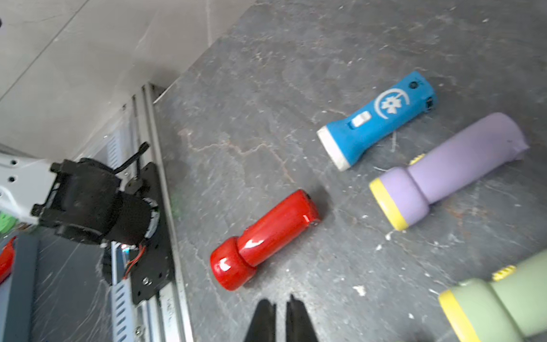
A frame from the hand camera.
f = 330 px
### The spot at 414,1 further away than the dark grey stone bench near 490,38?
yes

### The spot at 411,73 further away than the spot at 135,209?
no

### The spot at 119,301 further away than the spot at 153,8?
no

### The spot at 395,33 further away than the spot at 175,21?
no

### Between the dark grey stone bench near 490,38 and the spot at 395,33, how far is it? Roughly is fine.
Approximately 10 cm.

### How far off is the spot at 119,301 from the spot at 411,73? Roughly is fine.
approx 46 cm

